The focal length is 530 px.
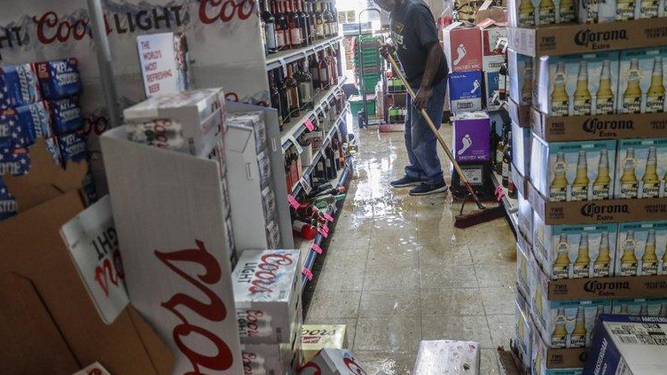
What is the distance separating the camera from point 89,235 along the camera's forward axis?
1.58 meters

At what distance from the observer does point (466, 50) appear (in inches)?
257

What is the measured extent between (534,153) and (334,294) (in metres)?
1.99

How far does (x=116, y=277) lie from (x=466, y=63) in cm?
571

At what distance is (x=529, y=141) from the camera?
8.07 feet

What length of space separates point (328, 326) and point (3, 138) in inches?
75.9

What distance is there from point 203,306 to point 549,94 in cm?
154

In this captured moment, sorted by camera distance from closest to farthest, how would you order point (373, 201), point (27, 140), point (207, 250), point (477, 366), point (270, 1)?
point (207, 250) → point (27, 140) → point (477, 366) → point (270, 1) → point (373, 201)

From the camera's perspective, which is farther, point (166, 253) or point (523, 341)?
point (523, 341)

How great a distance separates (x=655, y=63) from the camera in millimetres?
2073

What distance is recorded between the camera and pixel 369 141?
8853 millimetres

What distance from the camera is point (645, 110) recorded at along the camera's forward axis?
2.11 metres

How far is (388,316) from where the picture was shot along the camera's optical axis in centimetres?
353

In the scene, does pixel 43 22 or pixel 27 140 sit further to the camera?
pixel 43 22

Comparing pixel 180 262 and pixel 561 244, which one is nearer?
pixel 180 262

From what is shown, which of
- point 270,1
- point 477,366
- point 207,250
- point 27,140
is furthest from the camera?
point 270,1

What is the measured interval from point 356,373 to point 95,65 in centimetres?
201

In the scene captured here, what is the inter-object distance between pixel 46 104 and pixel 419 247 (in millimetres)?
3162

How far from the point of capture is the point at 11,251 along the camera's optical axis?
1666mm

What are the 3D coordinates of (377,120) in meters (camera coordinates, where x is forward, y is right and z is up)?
(10.25, 0.84, 1.29)

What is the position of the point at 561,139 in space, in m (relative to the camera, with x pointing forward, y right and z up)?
(2.15, 0.91, 0.19)

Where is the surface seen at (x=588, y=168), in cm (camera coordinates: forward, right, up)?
(217, 102, 7)

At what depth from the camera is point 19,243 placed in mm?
1652
